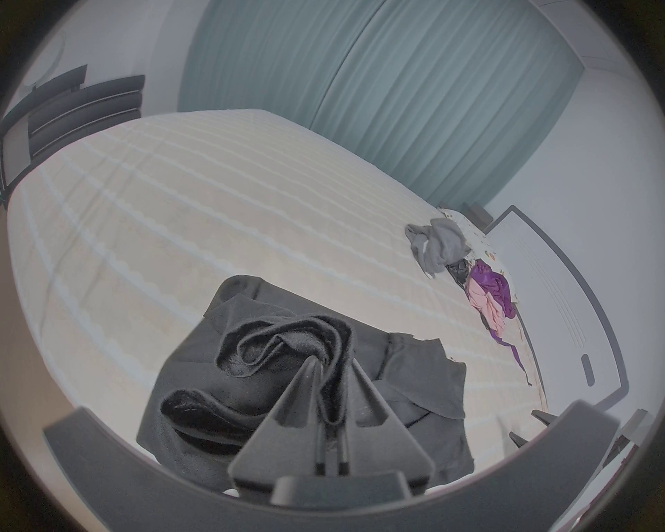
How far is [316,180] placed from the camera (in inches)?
19.42

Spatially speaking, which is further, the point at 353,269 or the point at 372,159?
the point at 372,159

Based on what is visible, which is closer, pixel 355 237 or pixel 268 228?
pixel 268 228

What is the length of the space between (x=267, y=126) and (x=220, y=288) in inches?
35.27

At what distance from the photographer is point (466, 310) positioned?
449 mm

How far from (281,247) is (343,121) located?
1458mm

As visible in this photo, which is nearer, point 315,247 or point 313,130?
point 315,247

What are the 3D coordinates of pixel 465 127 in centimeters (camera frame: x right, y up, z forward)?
(104.8, 108.4, 97.8)

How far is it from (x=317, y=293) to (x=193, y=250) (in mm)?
182

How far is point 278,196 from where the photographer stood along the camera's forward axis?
14.22 inches

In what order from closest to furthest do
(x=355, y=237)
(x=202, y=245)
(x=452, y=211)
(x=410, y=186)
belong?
(x=202, y=245) < (x=355, y=237) < (x=452, y=211) < (x=410, y=186)

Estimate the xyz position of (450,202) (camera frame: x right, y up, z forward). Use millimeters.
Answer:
(1129, 607, 1476)

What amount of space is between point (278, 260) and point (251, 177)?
0.783 feet

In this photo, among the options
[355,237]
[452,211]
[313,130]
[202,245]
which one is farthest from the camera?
[313,130]

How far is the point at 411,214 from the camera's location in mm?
735

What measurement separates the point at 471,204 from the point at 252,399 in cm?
204.6

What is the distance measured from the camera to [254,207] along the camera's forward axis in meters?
0.306

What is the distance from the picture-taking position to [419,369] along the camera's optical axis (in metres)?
0.236

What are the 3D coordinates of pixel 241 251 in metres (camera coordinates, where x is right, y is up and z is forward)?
(-0.128, 0.020, 0.238)

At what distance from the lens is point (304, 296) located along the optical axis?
0.244m

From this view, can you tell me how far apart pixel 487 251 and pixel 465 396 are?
2.709 ft

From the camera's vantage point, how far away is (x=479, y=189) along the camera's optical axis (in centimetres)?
128.6

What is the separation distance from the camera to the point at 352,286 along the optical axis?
0.299 m
